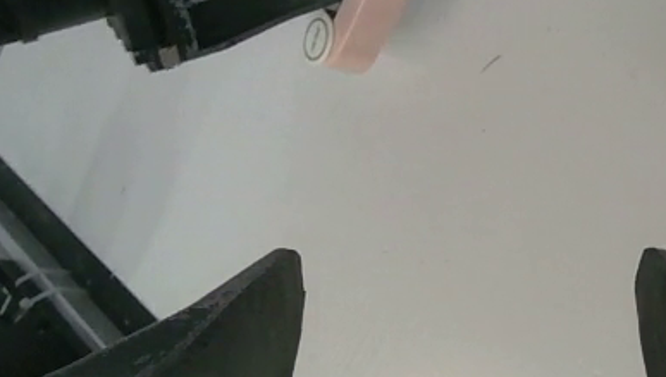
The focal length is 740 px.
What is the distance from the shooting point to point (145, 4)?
307 mm

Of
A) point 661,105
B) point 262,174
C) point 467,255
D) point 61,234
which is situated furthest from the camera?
point 61,234

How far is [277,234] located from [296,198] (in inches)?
0.94

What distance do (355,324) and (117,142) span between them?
25.1cm

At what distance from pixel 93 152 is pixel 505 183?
0.338 meters

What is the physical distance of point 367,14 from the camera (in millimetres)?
344

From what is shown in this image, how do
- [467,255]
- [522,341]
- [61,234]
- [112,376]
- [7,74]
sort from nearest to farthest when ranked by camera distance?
[112,376] < [522,341] < [467,255] < [61,234] < [7,74]

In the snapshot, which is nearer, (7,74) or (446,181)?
(446,181)

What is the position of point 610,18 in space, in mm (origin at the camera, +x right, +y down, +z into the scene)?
(126, -78, 322)

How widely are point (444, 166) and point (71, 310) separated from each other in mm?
304

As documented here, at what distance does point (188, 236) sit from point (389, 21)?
0.209m

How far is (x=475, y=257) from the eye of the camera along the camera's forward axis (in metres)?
0.349

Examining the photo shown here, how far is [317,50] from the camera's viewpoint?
364 mm

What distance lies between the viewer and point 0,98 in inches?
26.54

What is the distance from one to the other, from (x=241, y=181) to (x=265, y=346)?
344 mm

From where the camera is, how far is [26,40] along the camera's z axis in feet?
1.011

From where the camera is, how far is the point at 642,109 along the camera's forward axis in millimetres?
305

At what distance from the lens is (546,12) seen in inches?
13.56

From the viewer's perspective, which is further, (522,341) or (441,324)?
(441,324)

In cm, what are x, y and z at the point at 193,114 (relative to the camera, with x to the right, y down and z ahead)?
(-8.7, -4.8, 50.6)

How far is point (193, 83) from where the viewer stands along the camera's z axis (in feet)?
1.677

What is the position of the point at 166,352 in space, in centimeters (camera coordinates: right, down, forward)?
(-2.0, 2.0, 9.8)

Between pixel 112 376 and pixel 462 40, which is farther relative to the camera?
pixel 462 40
